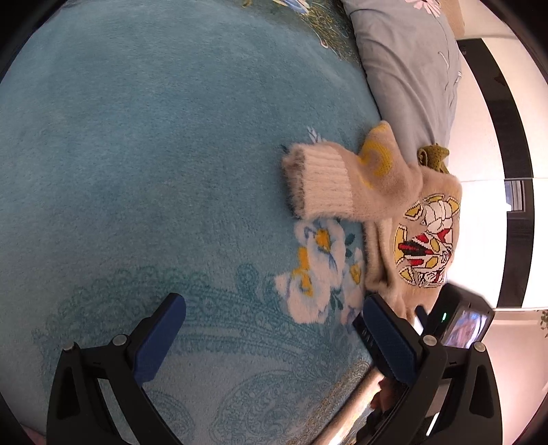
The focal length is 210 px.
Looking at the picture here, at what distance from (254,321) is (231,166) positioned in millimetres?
116

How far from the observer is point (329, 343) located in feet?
0.705

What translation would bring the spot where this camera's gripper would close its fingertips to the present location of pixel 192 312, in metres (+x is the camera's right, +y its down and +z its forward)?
(-0.051, 0.015, -0.008)

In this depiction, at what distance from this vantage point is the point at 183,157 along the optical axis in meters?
0.121

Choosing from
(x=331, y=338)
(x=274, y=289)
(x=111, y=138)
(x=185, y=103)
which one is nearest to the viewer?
(x=111, y=138)

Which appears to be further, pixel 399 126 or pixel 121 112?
pixel 399 126

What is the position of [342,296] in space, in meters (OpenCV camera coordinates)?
(0.081, 0.071, 0.229)

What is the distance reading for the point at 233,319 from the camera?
0.140 m

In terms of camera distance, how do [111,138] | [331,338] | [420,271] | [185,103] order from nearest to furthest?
[111,138] → [185,103] → [331,338] → [420,271]

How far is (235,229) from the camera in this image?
0.145m

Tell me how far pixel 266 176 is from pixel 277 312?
0.111 m

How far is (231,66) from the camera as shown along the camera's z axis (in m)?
0.141

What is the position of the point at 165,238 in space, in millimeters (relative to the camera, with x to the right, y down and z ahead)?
(-63, 1, 114)

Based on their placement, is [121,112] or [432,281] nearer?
[121,112]

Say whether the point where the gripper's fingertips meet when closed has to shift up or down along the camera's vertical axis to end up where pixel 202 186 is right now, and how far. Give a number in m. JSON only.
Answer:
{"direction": "up", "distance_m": 0.067}

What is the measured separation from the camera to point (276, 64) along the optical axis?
0.577ft

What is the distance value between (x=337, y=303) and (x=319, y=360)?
7.0cm

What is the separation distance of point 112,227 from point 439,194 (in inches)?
16.55

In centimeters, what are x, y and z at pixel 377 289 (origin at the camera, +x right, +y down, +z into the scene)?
(14.4, 7.4, 25.9)

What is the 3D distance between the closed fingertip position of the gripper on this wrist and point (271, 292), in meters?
0.035

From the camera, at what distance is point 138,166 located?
0.103 metres

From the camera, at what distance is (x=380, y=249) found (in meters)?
0.250

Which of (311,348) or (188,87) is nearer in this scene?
(188,87)

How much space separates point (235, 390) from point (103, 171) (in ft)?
0.600

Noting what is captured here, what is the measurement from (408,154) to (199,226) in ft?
1.332

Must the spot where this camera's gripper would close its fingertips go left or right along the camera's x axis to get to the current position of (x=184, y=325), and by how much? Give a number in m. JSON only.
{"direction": "left", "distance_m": 0.056}

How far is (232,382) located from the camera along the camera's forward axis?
136 millimetres
